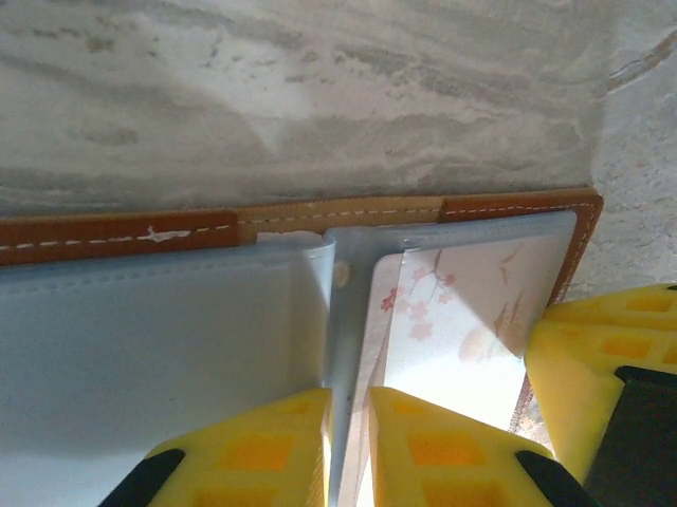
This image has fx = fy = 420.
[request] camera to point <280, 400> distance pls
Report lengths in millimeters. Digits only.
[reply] 82
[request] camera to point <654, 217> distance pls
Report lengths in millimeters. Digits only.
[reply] 136
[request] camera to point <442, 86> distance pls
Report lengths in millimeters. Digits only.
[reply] 80
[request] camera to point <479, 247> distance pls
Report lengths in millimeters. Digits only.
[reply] 92
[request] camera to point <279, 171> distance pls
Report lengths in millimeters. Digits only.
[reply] 74
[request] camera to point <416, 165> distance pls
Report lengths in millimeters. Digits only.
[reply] 86
